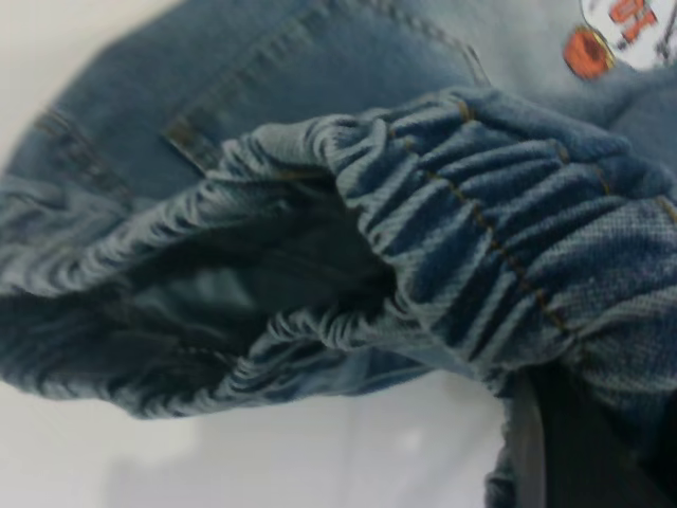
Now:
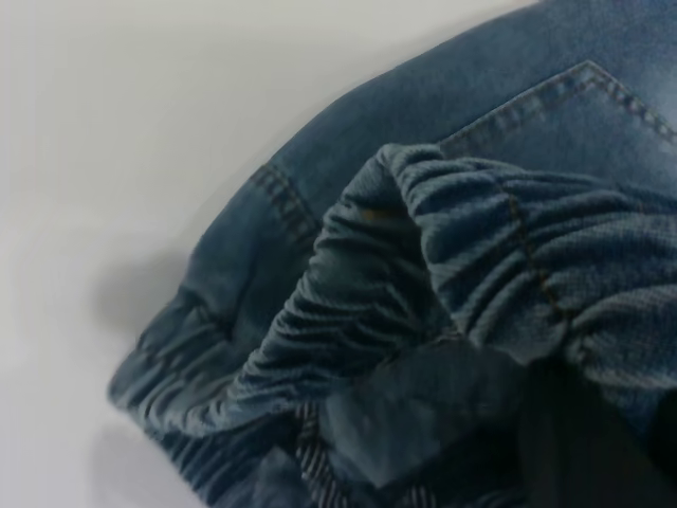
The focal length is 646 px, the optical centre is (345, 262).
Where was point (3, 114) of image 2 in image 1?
out of view
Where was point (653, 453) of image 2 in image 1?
on the gripper
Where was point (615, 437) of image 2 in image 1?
on the gripper
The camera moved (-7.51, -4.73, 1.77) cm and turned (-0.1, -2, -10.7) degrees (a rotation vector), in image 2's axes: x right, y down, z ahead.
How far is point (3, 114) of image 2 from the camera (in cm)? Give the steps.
Same point in image 1: out of view, so can't triangulate
Estimated depth ≈ 23.4 cm
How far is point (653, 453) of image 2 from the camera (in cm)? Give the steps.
Same point in image 1: it moves with the camera, so can't triangulate
Estimated depth ≈ 9.6 cm
